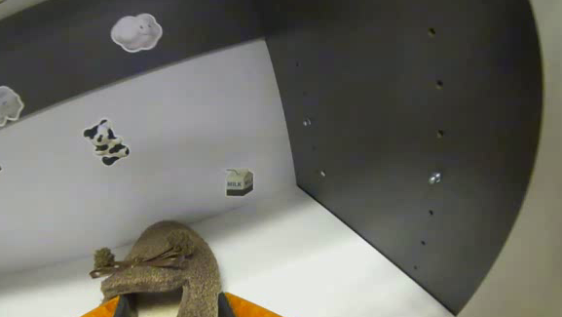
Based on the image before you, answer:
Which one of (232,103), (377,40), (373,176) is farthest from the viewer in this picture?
(232,103)

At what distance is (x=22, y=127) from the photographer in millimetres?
218

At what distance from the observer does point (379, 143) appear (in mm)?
240

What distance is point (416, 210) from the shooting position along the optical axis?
0.222 metres

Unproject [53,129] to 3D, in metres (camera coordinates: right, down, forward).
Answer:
(-0.214, -0.032, 0.236)

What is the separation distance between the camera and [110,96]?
0.830ft

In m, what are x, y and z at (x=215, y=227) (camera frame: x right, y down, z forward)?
(-0.075, 0.095, 0.361)

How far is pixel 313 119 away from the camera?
317 millimetres

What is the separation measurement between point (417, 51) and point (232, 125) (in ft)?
0.725

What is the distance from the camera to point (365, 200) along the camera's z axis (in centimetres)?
28.6

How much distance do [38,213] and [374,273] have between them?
359 mm

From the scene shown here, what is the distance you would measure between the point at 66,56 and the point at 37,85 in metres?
0.043

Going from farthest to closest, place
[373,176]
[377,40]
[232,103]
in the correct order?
1. [232,103]
2. [373,176]
3. [377,40]

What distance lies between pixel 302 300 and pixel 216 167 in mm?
190

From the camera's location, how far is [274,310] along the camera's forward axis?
241 mm

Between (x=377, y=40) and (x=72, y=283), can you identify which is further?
(x=72, y=283)

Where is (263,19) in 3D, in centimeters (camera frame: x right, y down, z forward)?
(-0.8, -16.5, 30.1)

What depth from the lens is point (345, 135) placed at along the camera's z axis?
10.98 inches

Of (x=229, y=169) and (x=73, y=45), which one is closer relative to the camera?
(x=73, y=45)

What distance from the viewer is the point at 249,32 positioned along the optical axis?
1.009 feet

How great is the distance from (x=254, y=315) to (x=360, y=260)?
191 millimetres

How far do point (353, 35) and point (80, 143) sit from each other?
10.69 inches

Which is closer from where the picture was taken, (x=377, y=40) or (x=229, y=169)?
(x=377, y=40)
